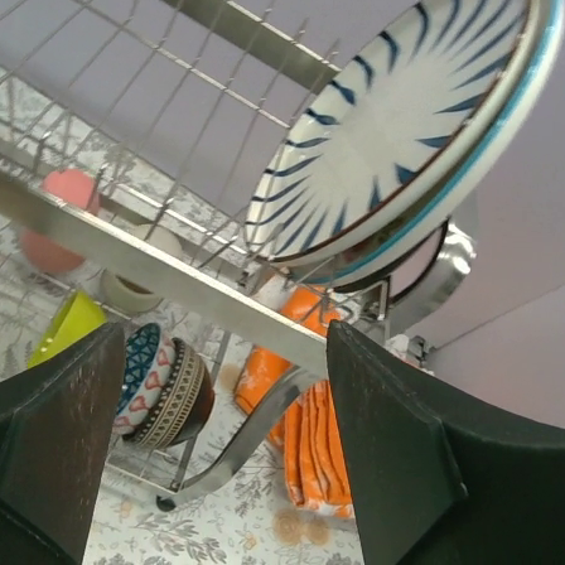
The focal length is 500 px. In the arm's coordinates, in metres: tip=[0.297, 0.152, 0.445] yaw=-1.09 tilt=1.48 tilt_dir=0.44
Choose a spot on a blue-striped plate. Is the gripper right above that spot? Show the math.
Blue-striped plate: pixel (415, 99)
Spot straight below the gripper: (50, 515)
Gap right in the image ≈ 0.112 m
Gap up in the image ≈ 0.164 m
Image right, in the arm's axes = (cos(yaw), sin(yaw)) = (cos(-1.09), sin(-1.09)) = (0.462, -0.887)
Image up, in the arm's axes = (-sin(yaw), cos(yaw)) = (0.887, 0.462)
Move = gap right * image right + gap up * image up = 0.112 * (0.462, -0.887) + 0.164 * (0.887, 0.462) = (0.197, -0.024) m
Goal = tip + move = (0.297, 0.152) + (0.197, -0.024) = (0.494, 0.128) m
Length of the move = sqrt(0.197^2 + (-0.024)^2) = 0.198 m
Lined up (within 0.02 m)? 0.198 >= 0.02, so no
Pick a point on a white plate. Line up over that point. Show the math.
White plate: pixel (539, 48)
Spot straight below the gripper: (50, 515)
Gap right in the image ≈ 0.106 m
Gap up in the image ≈ 0.115 m
Image right, in the arm's axes = (cos(yaw), sin(yaw)) = (cos(-1.09), sin(-1.09)) = (0.462, -0.887)
Image up, in the arm's axes = (-sin(yaw), cos(yaw)) = (0.887, 0.462)
Move = gap right * image right + gap up * image up = 0.106 * (0.462, -0.887) + 0.115 * (0.887, 0.462) = (0.151, -0.041) m
Goal = tip + move = (0.297, 0.152) + (0.151, -0.041) = (0.448, 0.111) m
Length of the move = sqrt(0.151^2 + (-0.041)^2) = 0.156 m
Lined up before the move (within 0.02 m)? 0.156 >= 0.02, so no
